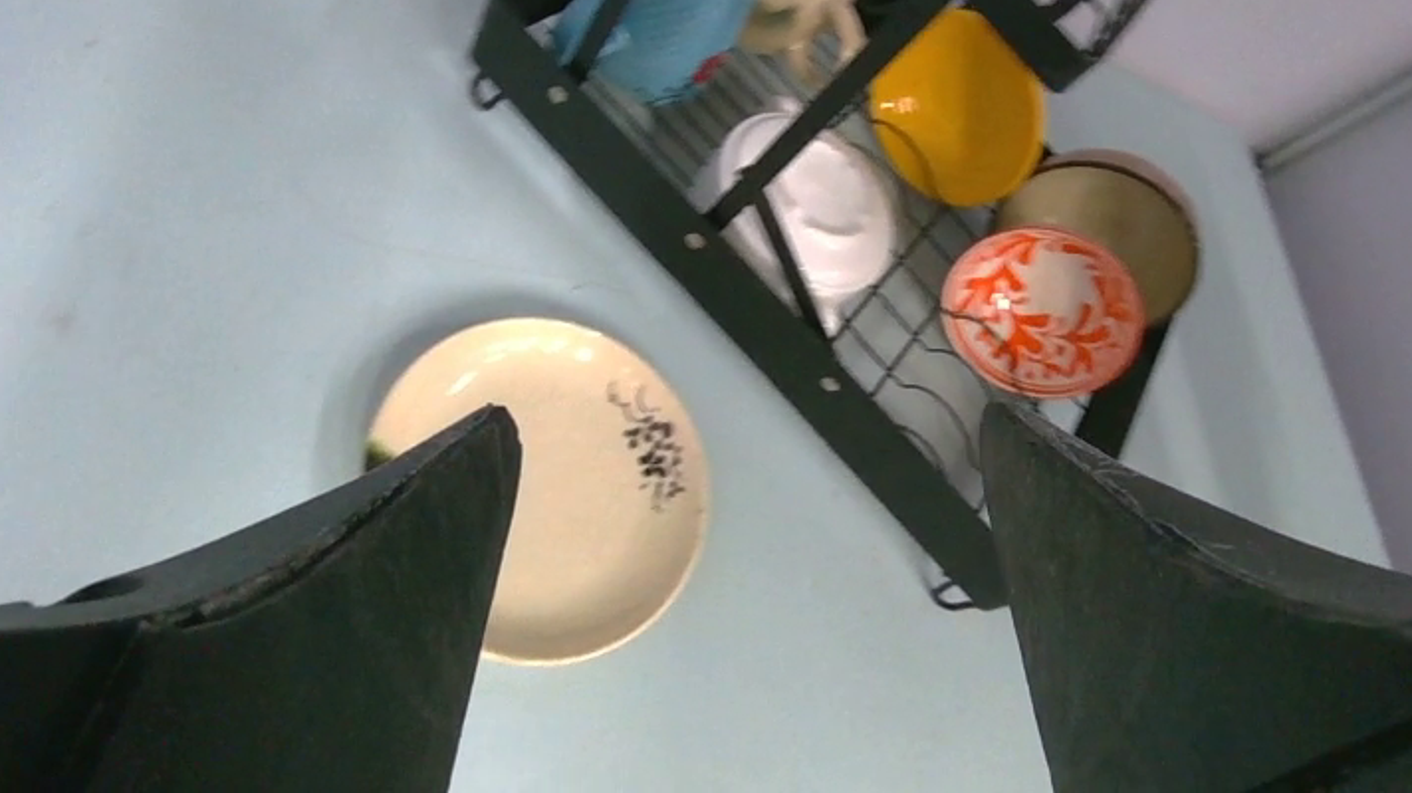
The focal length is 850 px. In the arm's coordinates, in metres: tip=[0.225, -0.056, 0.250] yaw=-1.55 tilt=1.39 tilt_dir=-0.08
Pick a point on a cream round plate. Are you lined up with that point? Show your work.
Cream round plate: at (611, 494)
Spot straight below the gripper: (450, 613)
Gap right in the image ≈ 0.064 m
Gap up in the image ≈ 0.058 m
Image right, in the arm's axes = (cos(yaw), sin(yaw)) = (cos(-1.55), sin(-1.55)) = (0.021, -1.000)
Image up, in the arm's axes = (-sin(yaw), cos(yaw)) = (1.000, 0.021)
Move = gap right * image right + gap up * image up = 0.064 * (0.021, -1.000) + 0.058 * (1.000, 0.021) = (0.059, -0.063) m
New position = tip + move = (0.225, -0.056) + (0.059, -0.063) = (0.284, -0.119) m
Length of the move = sqrt(0.059^2 + (-0.063)^2) = 0.086 m
Lined up (within 0.02 m)? 0.086 >= 0.02, so no
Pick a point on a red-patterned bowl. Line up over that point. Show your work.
Red-patterned bowl: at (1044, 318)
Spot straight below the gripper: (450, 613)
Gap right in the image ≈ 0.334 m
Gap up in the image ≈ 0.200 m
Image right, in the arm's axes = (cos(yaw), sin(yaw)) = (cos(-1.55), sin(-1.55)) = (0.021, -1.000)
Image up, in the arm's axes = (-sin(yaw), cos(yaw)) = (1.000, 0.021)
Move = gap right * image right + gap up * image up = 0.334 * (0.021, -1.000) + 0.200 * (1.000, 0.021) = (0.207, -0.330) m
New position = tip + move = (0.225, -0.056) + (0.207, -0.330) = (0.432, -0.386) m
Length of the move = sqrt(0.207^2 + (-0.330)^2) = 0.390 m
Lined up before moving (within 0.02 m)? 0.390 >= 0.02, so no
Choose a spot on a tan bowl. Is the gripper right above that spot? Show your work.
Tan bowl: at (1097, 193)
Spot straight below the gripper: (450, 613)
Gap right in the image ≈ 0.320 m
Gap up in the image ≈ 0.251 m
Image right, in the arm's axes = (cos(yaw), sin(yaw)) = (cos(-1.55), sin(-1.55)) = (0.021, -1.000)
Image up, in the arm's axes = (-sin(yaw), cos(yaw)) = (1.000, 0.021)
Move = gap right * image right + gap up * image up = 0.320 * (0.021, -1.000) + 0.251 * (1.000, 0.021) = (0.258, -0.315) m
New position = tip + move = (0.225, -0.056) + (0.258, -0.315) = (0.483, -0.371) m
Length of the move = sqrt(0.258^2 + (-0.315)^2) = 0.407 m
Lined up (within 0.02 m)? 0.407 >= 0.02, so no
